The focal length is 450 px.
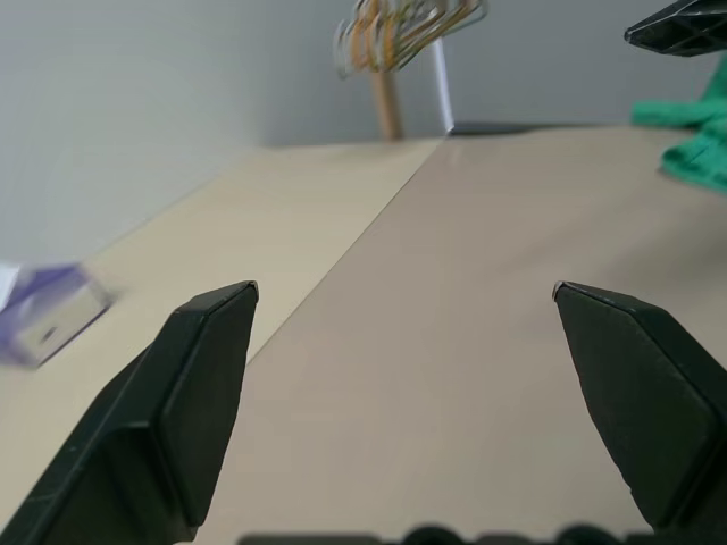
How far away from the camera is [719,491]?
0.201 ft

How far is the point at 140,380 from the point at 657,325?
0.082 meters

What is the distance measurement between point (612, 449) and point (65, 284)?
1.636 feet

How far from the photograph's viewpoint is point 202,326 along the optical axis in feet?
0.239

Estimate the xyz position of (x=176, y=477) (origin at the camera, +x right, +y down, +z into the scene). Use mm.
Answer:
(-26, 29, 63)

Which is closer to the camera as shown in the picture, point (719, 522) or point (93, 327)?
point (719, 522)

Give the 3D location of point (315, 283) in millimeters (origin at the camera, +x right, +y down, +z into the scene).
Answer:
(-45, 10, 439)

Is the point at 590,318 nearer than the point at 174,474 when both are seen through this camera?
No

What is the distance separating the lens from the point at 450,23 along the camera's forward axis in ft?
2.214

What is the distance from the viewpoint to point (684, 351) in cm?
6.9

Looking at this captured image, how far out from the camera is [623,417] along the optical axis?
0.079 m

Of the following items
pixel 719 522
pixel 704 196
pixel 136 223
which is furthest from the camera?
pixel 136 223

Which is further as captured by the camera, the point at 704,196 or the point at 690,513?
the point at 704,196

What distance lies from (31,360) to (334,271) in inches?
11.55

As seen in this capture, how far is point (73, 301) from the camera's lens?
448 millimetres

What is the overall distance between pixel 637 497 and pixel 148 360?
3.27 inches

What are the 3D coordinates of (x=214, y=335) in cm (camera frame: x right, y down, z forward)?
(-2.5, 1.1, 7.5)

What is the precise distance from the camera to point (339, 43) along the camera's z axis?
0.610 metres

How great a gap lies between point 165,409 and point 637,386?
0.074 m

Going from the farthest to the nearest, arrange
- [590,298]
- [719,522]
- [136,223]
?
[136,223] > [590,298] > [719,522]

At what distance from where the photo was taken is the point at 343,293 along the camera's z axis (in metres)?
0.415

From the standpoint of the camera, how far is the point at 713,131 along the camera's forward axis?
0.464m
